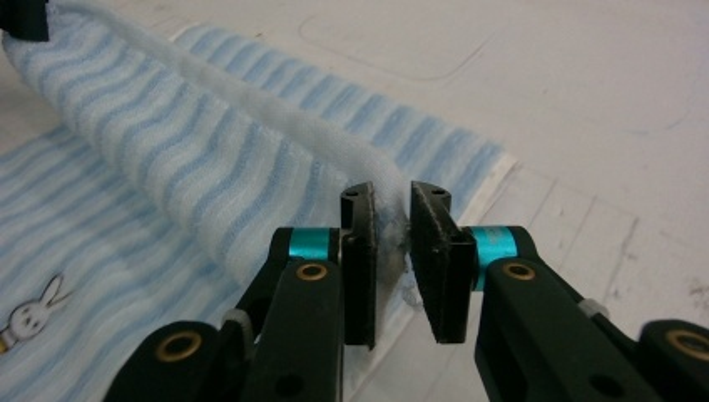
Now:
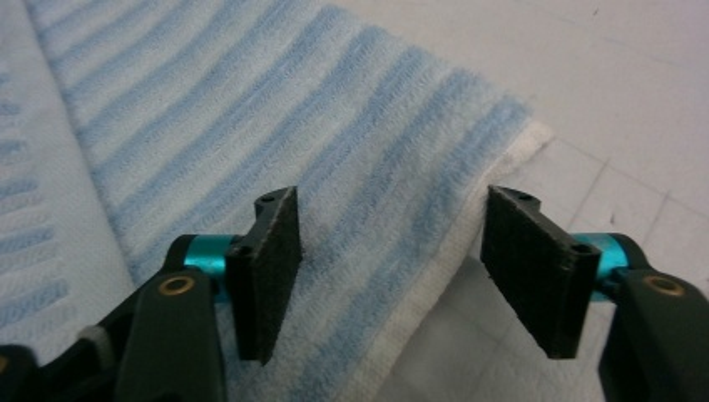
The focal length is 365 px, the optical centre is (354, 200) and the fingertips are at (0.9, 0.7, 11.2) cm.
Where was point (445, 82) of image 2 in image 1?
[451, 135]
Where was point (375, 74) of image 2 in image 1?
[407, 131]
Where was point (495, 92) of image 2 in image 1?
[481, 140]
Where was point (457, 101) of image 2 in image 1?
[459, 146]
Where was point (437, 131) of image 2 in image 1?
[450, 165]
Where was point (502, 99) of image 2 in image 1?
[485, 143]
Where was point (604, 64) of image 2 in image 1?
[552, 122]
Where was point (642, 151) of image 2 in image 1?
[579, 172]
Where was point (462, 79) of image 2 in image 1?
[461, 133]
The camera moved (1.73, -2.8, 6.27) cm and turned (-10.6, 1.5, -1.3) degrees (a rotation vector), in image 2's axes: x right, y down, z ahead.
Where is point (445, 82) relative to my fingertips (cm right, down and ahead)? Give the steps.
Same point in image 1: (451, 135)
Lens distortion: small
Corrected for the turn = (451, 135) rotated by (10.6, -1.5, 1.3) degrees = (448, 65)
Parallax in y = 65 − 82 = -17 px
Pixels from centre = 65 − 200 = -135 px
Depth = (focal length × move down − pixels from centre × move ahead) / parallax = (365 × (-2.8) − (-135) × 6.27) / (-17) = (-1022 − (-846.45)) / (-17) = -175.55 / (-17) = 10.3 cm
Right of the camera = (x − centre x) × depth / focal length = (445 − 354) × 10.3 / 365 = 2.6 cm
Down from the camera = (y − centre y) × depth / focal length = (82 − 200) × 10.3 / 365 = -3.3 cm
From the fingertips = (right, down, depth) − fingertips = (2.6, -3.3, 10.3) − (0.9, 0.7, 11.2) = (1.7, -4.0, -0.9) cm
Between the fingers? no
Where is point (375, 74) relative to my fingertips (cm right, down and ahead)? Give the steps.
Same point in image 1: (407, 131)
Lens distortion: small
Corrected for the turn = (407, 131) rotated by (10.6, -1.5, 1.3) degrees = (402, 59)
Parallax in x = 402 − 375 = 27 px
Pixels from centre = 402 − 354 = 48 px
Depth = (focal length × move right − pixels from centre × move ahead) / parallax = (365 × 1.73 − 48 × 6.27) / 27 = (631.45 − 300.96) / 27 = 330.49 / 27 = 12.2 cm
Right of the camera = (x − centre x) × depth / focal length = (375 − 354) × 12.2 / 365 = 0.7 cm
Down from the camera = (y − centre y) × depth / focal length = (74 − 200) × 12.2 / 365 = -4.2 cm
From the fingertips = (right, down, depth) − fingertips = (0.7, -4.2, 12.2) − (0.9, 0.7, 11.2) = (-0.2, -4.9, 1.0) cm
Between the fingers? no
